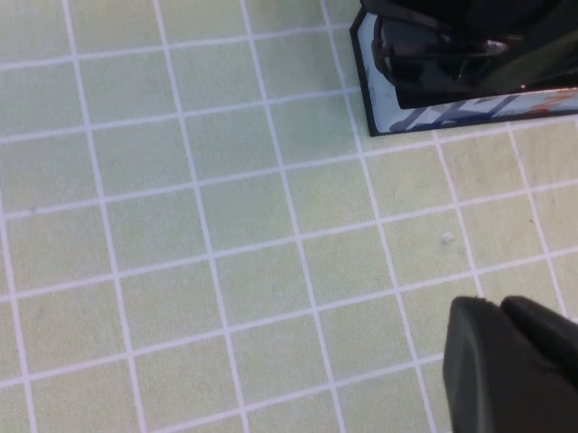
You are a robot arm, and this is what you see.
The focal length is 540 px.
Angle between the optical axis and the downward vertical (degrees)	16
